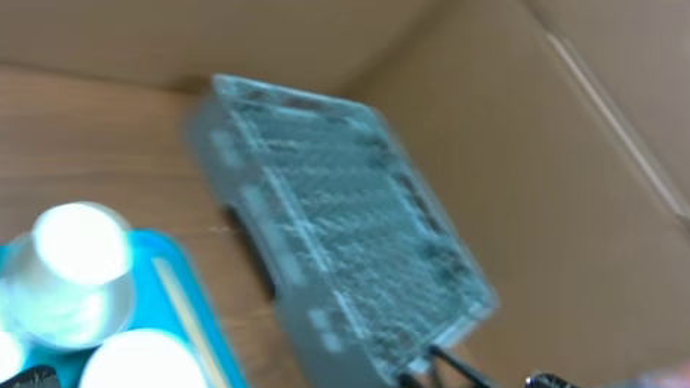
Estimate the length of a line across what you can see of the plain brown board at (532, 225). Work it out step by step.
Real size ~ 74.1 cm
Endpoints: (405, 51), (639, 373)
Size in pixels = sqrt((639 - 405)**2 + (373 - 51)**2) = 398 px
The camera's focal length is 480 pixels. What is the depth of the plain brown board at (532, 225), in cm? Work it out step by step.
Distance = focal length * real size / size in pixels = 480 * 74.1 / 398 = 89.4 cm
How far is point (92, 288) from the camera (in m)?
0.399
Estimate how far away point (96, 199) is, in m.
0.546
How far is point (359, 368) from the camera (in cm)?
59.6
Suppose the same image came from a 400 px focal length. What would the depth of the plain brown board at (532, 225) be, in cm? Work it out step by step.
Distance = focal length * real size / size in pixels = 400 * 74.1 / 398 = 74.5 cm
